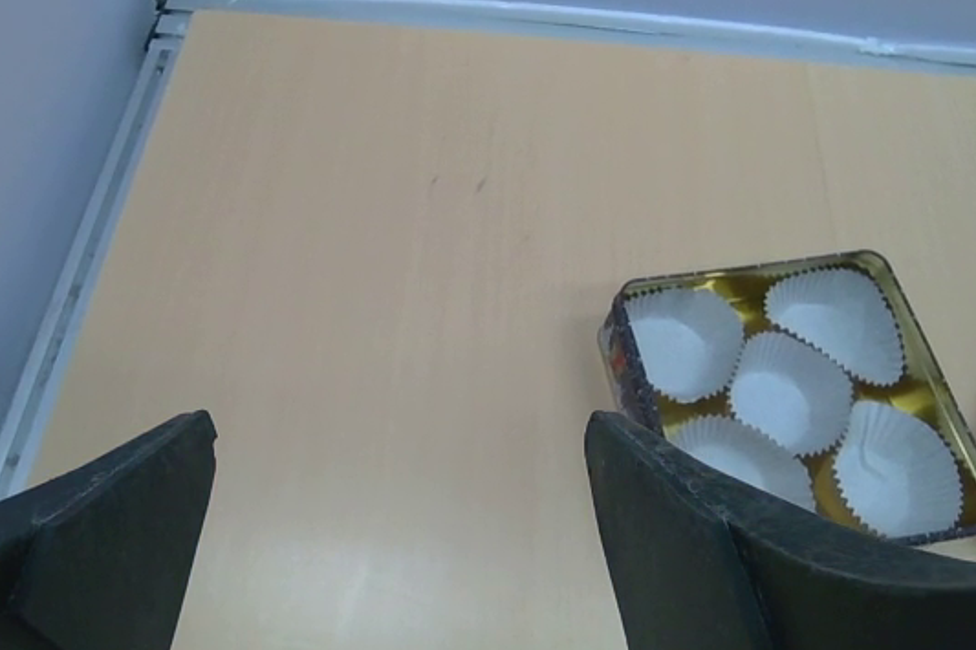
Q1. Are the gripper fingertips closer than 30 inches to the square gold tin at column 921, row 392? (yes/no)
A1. Yes

